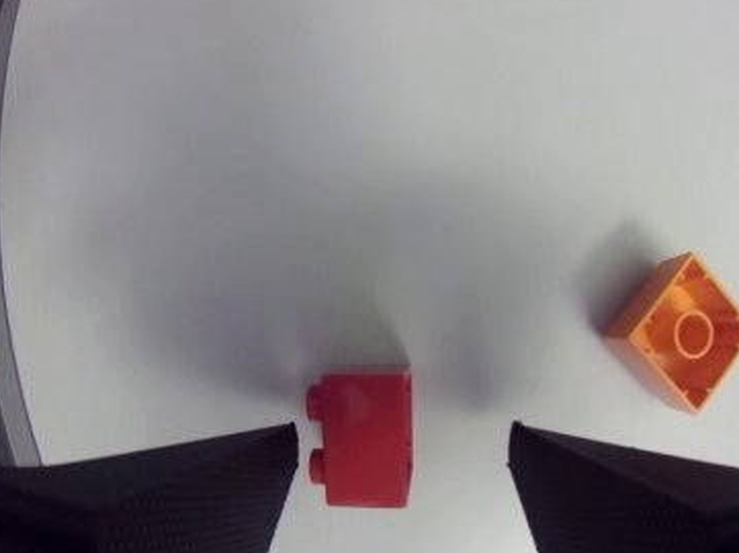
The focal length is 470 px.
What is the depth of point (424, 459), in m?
0.131
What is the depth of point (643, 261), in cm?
13.0
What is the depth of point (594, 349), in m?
0.130
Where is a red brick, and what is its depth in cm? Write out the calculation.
Position in the image: (361, 441)
Endpoints: (322, 439), (412, 439)
Apparent size = 412 - 322 = 90 px
True size ~ 2.1 cm
Depth = focal length * true size / apparent size = 470 * 2.1 / 90 = 11.0 cm
